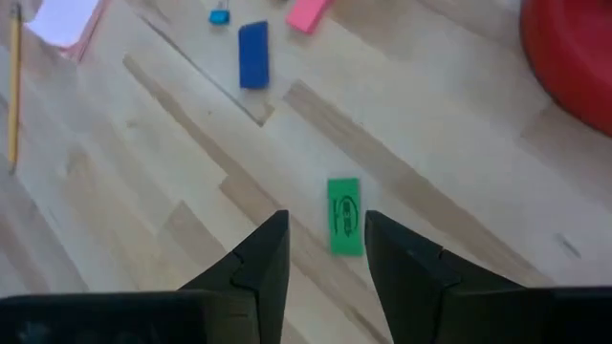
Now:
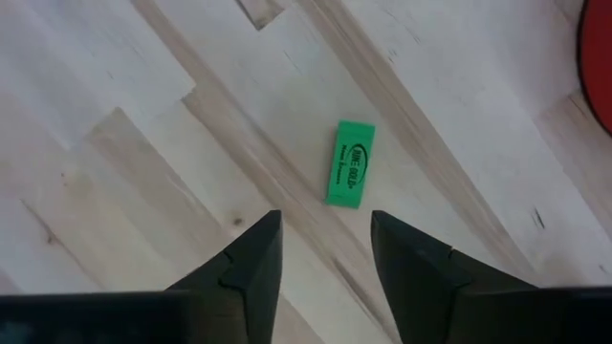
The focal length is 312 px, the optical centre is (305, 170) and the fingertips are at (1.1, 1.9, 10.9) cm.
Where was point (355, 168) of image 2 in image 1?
[348, 218]
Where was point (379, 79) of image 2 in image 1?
[355, 141]
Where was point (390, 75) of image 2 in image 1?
[364, 134]
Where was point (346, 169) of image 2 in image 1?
[341, 220]
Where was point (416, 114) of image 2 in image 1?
[393, 162]
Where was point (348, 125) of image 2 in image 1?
[335, 182]
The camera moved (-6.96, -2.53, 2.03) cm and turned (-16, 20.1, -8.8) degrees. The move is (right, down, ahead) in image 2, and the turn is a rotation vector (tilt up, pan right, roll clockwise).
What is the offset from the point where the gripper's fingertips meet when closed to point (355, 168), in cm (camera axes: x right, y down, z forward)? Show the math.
Match in image 1: (348, 218)
Lens distortion: small
With the camera's turn undone = (348, 218) rotated by (16, -20.1, 8.8) degrees = (236, 127)
Shift in x = 236 − 355 = -119 px
Pixels from centre = 236 − 305 = -69 px
Depth = (focal length × move right − pixels from centre × move ahead) ÷ shift = (312 × (-6.96) − (-69) × 2.03) ÷ (-119) = (-2171.52 − (-140.07)) ÷ (-119) = -2031.45 ÷ (-119) = 17.1 cm
Right of the camera = (x − centre x) × depth ÷ focal length = (355 − 305) × 17.1 ÷ 312 = 2.7 cm
Down from the camera = (y − centre y) × depth ÷ focal length = (168 − 170) × 17.1 ÷ 312 = -0.1 cm
From the fingertips = (right, down, depth) − fingertips = (2.7, -0.1, 17.1) − (1.1, 1.9, 10.9) = (1.6, -2.0, 6.2) cm
Would closing now pinch that exact spot? no
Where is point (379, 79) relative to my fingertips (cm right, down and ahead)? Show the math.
Match in image 1: (355, 141)
Lens distortion: small
With the camera's turn undone = (355, 141) rotated by (16, -20.1, 8.8) degrees = (255, 47)
Shift in x = 255 − 379 = -124 px
Pixels from centre = 255 − 305 = -50 px
Depth = (focal length × move right − pixels from centre × move ahead) ÷ shift = (312 × (-6.96) − (-50) × 2.03) ÷ (-124) = (-2171.52 − (-101.5)) ÷ (-124) = -2070.02 ÷ (-124) = 16.7 cm
Right of the camera = (x − centre x) × depth ÷ focal length = (379 − 305) × 16.7 ÷ 312 = 4.0 cm
Down from the camera = (y − centre y) × depth ÷ focal length = (79 − 170) × 16.7 ÷ 312 = -4.9 cm
From the fingertips = (right, down, depth) − fingertips = (4.0, -4.9, 16.7) − (1.1, 1.9, 10.9) = (2.9, -6.8, 5.8) cm
Would closing now pinch that exact spot? no
